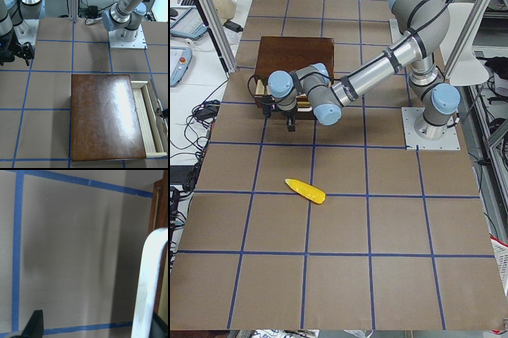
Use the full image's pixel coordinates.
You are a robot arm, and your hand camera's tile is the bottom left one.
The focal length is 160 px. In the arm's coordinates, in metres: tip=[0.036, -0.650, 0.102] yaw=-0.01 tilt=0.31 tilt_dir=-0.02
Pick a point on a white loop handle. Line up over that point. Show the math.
White loop handle: pixel (146, 285)
Spot straight below the gripper: (66, 283)
Gap right in the image: about 0.031 m
Gap up in the image: about 0.035 m
Image right, in the arm's axes = (cos(yaw), sin(yaw)) = (cos(-0.01), sin(-0.01)) = (1.000, -0.010)
Image up, in the arm's axes = (-sin(yaw), cos(yaw)) = (0.010, 1.000)
Move = gap right * image right + gap up * image up = 0.031 * (1.000, -0.010) + 0.035 * (0.010, 1.000) = (0.031, 0.035) m
Target = tip + move = (0.036, -0.650) + (0.031, 0.035) = (0.067, -0.615) m
Length of the move = sqrt(0.031^2 + 0.035^2) = 0.047 m
Lined up already (within 0.02 m)? 0.047 >= 0.02, so no
